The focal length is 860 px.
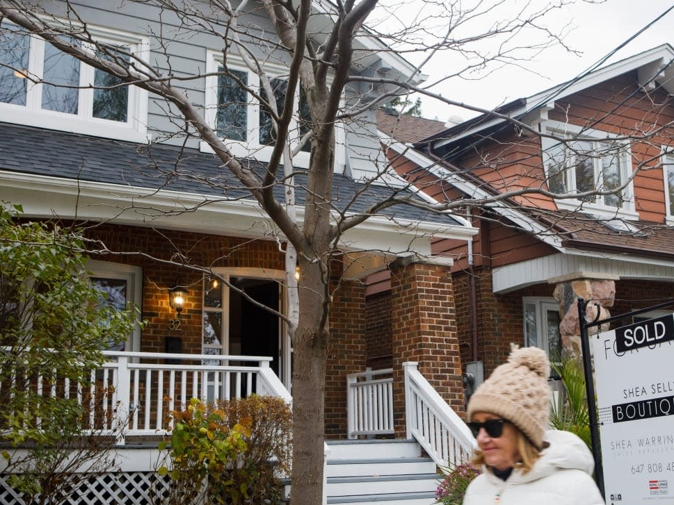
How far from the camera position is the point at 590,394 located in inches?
210

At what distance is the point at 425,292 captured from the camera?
11.2m

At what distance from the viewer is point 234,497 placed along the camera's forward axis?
8.62 m

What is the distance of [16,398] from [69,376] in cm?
48

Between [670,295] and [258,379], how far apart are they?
30.2 ft

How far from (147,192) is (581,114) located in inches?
333

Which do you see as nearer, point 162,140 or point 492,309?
point 162,140

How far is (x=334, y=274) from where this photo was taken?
12.8 metres

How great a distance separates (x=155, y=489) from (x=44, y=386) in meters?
1.70

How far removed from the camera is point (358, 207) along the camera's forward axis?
10825 mm

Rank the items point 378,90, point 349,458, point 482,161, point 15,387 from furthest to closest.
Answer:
point 378,90 → point 349,458 → point 15,387 → point 482,161

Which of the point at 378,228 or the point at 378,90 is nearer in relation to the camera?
the point at 378,228

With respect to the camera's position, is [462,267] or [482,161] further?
[462,267]

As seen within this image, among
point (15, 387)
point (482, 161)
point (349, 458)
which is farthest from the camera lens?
point (349, 458)

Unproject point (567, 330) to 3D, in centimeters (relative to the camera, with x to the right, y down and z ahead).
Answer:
(325, 111, 1205)

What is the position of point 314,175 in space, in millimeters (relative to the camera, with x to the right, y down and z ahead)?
(-172, -579, 6467)

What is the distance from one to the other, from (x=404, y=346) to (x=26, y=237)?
213 inches

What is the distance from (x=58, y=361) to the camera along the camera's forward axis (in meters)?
7.65

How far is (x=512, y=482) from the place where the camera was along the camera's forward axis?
8.87 ft

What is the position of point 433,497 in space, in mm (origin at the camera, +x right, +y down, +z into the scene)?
(1073, 2725, 9502)

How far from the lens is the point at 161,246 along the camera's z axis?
11.4 meters

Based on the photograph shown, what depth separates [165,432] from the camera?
914 cm

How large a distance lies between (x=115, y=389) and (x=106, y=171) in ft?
8.08
